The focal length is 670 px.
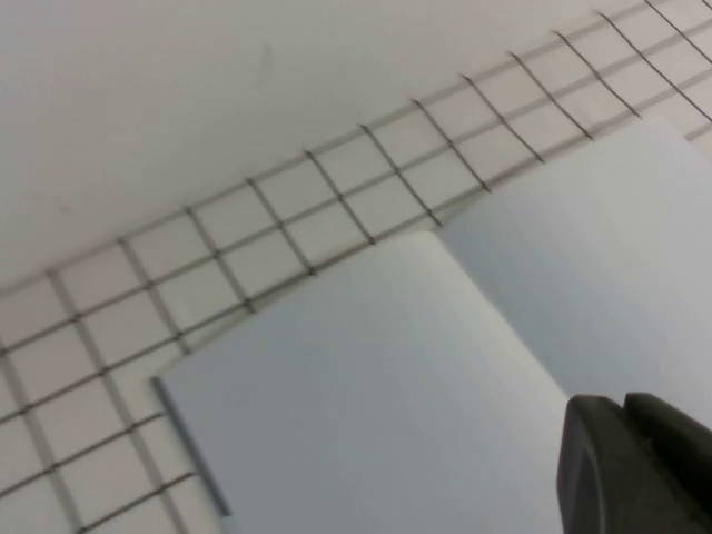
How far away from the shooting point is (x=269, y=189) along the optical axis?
1.665 feet

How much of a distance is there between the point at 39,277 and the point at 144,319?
7.8 cm

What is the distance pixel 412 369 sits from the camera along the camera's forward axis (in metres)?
0.433

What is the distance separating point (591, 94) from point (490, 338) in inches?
9.95

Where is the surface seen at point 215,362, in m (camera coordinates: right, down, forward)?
(-0.089, 0.056, 0.438)

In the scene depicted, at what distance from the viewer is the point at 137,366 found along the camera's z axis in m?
0.438

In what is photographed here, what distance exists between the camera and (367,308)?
455 millimetres

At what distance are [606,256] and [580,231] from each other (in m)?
0.026

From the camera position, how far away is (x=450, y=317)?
1.483 ft

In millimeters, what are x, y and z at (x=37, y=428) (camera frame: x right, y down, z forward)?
(-194, 94, 418)

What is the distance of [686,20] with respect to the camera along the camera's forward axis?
24.19 inches

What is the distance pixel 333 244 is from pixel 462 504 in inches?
7.79

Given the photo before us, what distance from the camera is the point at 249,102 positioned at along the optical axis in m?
0.435

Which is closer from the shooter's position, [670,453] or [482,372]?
[670,453]

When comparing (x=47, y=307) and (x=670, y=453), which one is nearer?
(x=670, y=453)

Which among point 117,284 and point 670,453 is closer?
point 670,453

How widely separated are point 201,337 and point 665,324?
1.021 ft

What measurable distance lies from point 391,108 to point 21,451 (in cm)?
35.4

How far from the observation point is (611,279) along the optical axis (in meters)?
0.472

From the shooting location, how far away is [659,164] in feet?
1.724

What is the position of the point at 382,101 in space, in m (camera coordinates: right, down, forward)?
(0.023, -0.134, 0.516)
